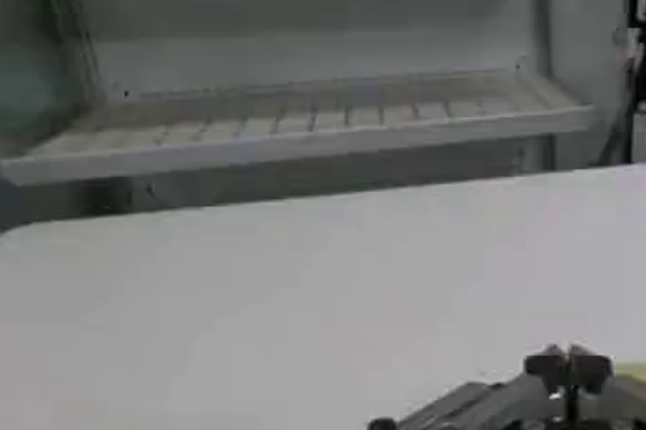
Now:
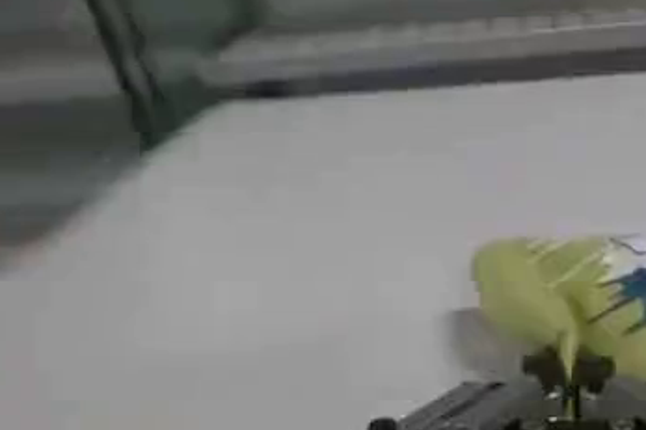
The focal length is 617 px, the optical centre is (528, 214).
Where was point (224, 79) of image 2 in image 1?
[38, 178]
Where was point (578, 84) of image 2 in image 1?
[431, 192]
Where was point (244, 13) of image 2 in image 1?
[70, 102]
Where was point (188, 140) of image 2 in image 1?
out of view
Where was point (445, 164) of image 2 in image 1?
[283, 294]
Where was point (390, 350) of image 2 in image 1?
out of view
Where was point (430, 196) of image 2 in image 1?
[263, 336]
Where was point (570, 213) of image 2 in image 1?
[417, 349]
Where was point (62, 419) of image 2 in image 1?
out of view
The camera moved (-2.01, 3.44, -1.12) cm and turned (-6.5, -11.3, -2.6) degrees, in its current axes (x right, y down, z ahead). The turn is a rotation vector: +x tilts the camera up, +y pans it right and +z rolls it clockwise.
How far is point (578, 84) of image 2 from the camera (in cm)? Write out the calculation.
Match in image 1: (431, 192)
Lens distortion: small
Without the rotation = (431, 192) rotated by (6.5, 11.3, 2.6) degrees = (556, 120)
Shift in y = 120 - 84 = 36 px
Pixels from centre = 120 - 214 = -94 px
Depth = (focal length * move down - pixels from centre * move ahead) / shift = (617 * 3.44 - (-94) * (-1.12)) / 36 = (2122.48 - 105.28) / 36 = 2017.2 / 36 = 56.0 cm
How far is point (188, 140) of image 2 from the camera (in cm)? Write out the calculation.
Match in image 1: out of view, so can't triangulate
Estimated depth ~ 50.7 cm
